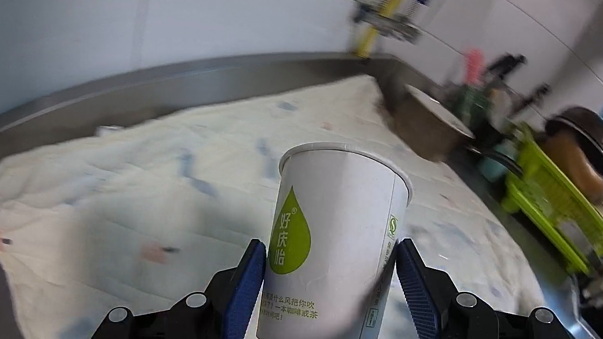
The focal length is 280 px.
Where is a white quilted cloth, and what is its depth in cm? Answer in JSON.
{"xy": [132, 217], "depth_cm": 22.1}
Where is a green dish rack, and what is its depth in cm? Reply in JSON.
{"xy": [543, 194], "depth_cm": 53.8}
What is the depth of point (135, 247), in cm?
20.5
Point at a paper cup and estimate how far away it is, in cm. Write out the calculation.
Position in the image: (342, 198)
Edge pixels: (269, 243), (389, 259)
Size in pixels = sqrt((389 - 269)**2 + (259 - 243)**2) = 121 px
True size ~ 4.8 cm
Depth = focal length * true size / size in pixels = 280 * 4.8 / 121 = 11.1 cm
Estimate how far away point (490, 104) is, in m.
0.667
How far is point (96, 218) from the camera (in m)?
0.195
